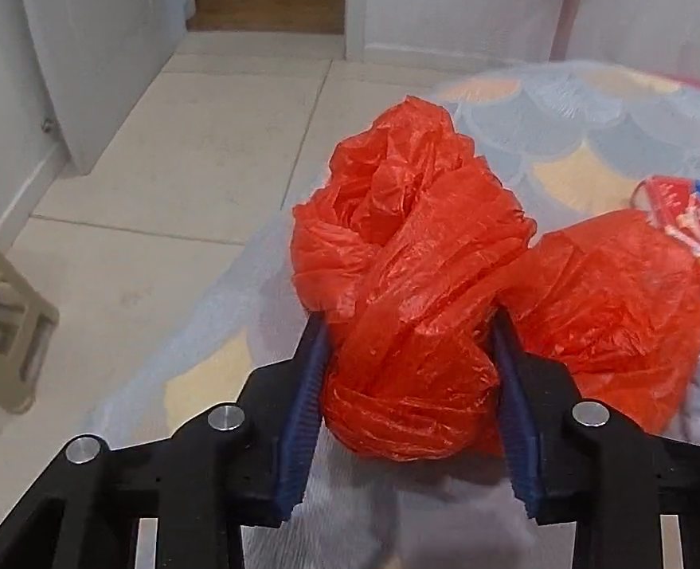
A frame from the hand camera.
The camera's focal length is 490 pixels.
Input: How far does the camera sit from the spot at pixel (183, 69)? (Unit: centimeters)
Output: About 168.5 cm.
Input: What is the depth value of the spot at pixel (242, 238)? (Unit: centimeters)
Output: Roughly 121.1 cm.
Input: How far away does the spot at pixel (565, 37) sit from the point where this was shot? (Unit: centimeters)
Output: The spot at pixel (565, 37) sits about 126.4 cm away.
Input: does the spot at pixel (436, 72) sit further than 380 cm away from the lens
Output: No.
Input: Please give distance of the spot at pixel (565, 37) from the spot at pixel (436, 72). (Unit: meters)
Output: roughly 0.513 m
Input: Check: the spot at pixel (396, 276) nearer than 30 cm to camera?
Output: Yes.
